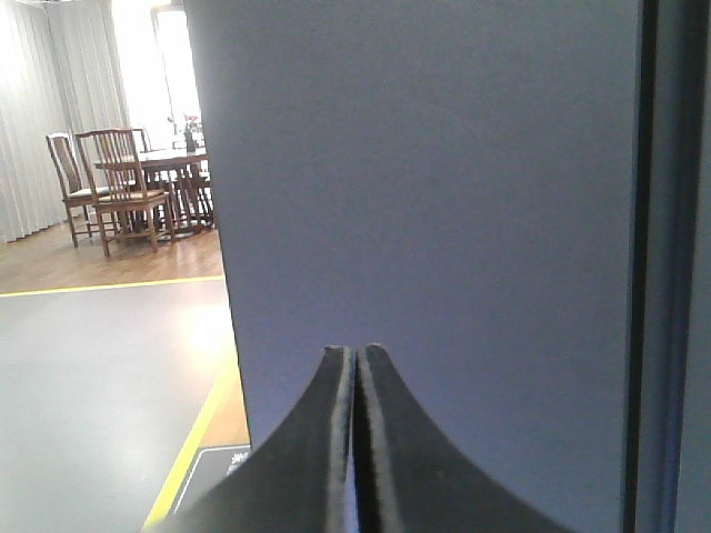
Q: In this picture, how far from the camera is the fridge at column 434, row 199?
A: Approximately 506 mm
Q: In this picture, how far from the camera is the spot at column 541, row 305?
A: Approximately 529 mm
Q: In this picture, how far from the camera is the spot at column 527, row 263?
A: Approximately 519 mm
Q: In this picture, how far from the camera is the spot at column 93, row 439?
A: Approximately 1897 mm
